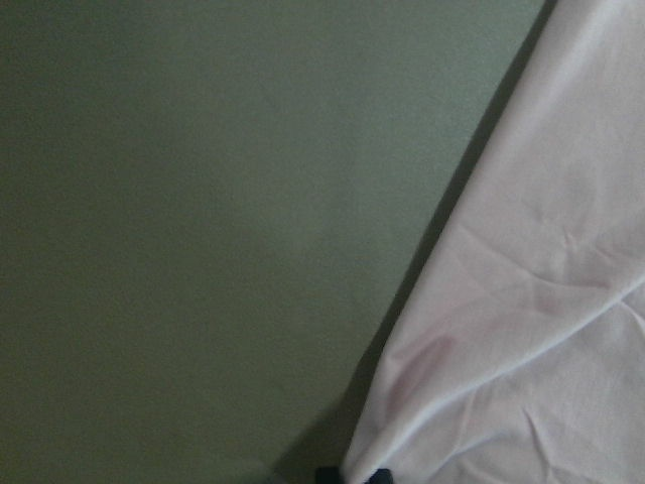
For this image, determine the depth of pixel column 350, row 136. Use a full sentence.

In camera coordinates, pixel column 350, row 136 has a depth of 167 millimetres.

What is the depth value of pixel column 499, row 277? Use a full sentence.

From the viewpoint of this photo, pixel column 499, row 277 is 193 millimetres away.

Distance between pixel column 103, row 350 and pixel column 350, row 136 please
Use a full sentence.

Going straight from pixel column 103, row 350 to pixel column 350, row 136 covers 110 millimetres.

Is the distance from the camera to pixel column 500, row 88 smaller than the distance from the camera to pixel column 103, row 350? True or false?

false

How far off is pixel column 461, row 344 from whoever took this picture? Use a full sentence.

The depth of pixel column 461, row 344 is 186 millimetres.

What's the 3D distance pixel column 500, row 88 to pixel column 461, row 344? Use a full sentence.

A string stretched from pixel column 500, row 88 to pixel column 461, row 344 would measure 103 millimetres.

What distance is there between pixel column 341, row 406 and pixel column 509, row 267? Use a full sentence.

From pixel column 341, row 406 to pixel column 509, row 267 it is 89 millimetres.

